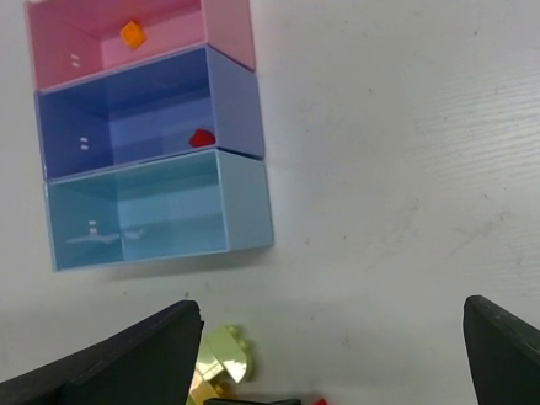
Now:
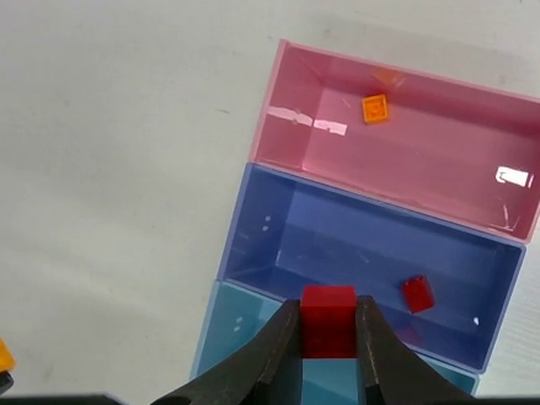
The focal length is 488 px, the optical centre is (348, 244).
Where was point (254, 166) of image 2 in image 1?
[39, 92]
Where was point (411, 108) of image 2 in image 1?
[156, 23]
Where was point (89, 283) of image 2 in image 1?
[10, 270]
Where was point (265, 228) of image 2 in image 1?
[83, 147]
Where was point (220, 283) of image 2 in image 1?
[48, 183]
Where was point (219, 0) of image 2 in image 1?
[21, 23]
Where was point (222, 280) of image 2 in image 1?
[48, 180]
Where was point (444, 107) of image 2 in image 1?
[173, 9]
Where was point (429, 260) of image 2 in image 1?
[208, 118]
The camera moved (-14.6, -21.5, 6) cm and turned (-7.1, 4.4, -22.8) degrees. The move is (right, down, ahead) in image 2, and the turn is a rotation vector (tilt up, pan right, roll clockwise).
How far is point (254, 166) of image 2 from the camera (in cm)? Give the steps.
Same point in image 1: (39, 92)
Lens distortion: small
Corrected for the turn = (39, 92) rotated by (7.1, -4.4, 22.8) degrees = (69, -117)
Shift in y = -117 - 166 = -283 px
Pixels from centre = -117 - 244 = -361 px
Depth = (focal length × move down - pixels from centre × move ahead) / shift = (488 × (-21.5) - (-361) × 6) / (-283) = (-10492 - (-2166)) / (-283) = -8326 / (-283) = 29.4 cm
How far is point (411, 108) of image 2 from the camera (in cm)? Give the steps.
Same point in image 1: (156, 23)
Lens distortion: small
Corrected for the turn = (156, 23) rotated by (7.1, -4.4, 22.8) degrees = (221, -134)
Shift in y = -134 - 108 = -242 px
Pixels from centre = -134 - 244 = -378 px
Depth = (focal length × move down - pixels from centre × move ahead) / shift = (488 × (-21.5) - (-378) × 6) / (-242) = (-10492 - (-2268)) / (-242) = -8224 / (-242) = 34.0 cm
